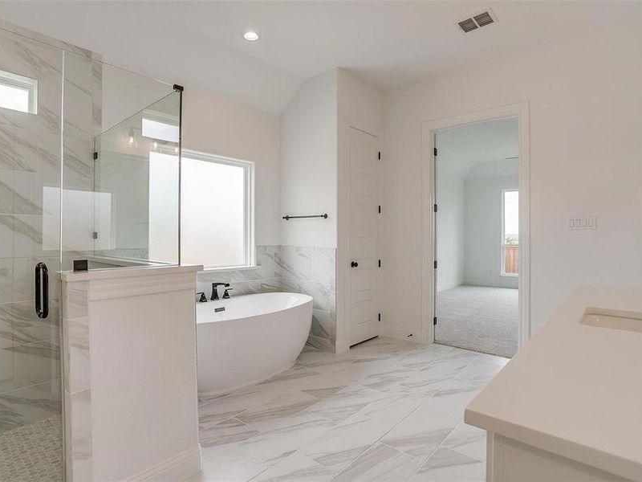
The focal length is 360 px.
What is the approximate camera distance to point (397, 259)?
3978 millimetres

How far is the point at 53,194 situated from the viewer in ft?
7.91

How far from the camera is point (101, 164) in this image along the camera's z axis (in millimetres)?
2414

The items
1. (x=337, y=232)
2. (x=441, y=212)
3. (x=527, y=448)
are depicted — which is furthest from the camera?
(x=441, y=212)

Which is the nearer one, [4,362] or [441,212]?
[4,362]

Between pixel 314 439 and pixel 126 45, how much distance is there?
119 inches

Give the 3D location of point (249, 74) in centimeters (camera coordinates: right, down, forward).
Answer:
(-67, -158, 343)

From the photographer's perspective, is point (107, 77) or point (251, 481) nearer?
point (251, 481)

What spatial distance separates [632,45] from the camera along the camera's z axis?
268 cm

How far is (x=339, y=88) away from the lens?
11.5ft

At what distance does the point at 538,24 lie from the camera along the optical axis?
2772 mm

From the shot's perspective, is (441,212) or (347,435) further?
(441,212)

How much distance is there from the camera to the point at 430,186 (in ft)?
12.3

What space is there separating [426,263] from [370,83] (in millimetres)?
2008

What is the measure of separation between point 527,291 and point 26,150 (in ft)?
12.8

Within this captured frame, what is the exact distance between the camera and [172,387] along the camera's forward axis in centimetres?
171

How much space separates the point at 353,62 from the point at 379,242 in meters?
1.86

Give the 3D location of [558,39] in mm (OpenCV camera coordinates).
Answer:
(1983, -1680, 2968)

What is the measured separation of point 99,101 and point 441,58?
9.38ft

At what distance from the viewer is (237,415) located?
2.32 meters

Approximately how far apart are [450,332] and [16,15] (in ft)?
15.1

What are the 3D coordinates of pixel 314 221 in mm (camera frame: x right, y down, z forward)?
(-68, -201, 3684)

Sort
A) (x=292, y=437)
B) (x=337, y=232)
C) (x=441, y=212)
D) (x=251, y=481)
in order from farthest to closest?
(x=441, y=212), (x=337, y=232), (x=292, y=437), (x=251, y=481)
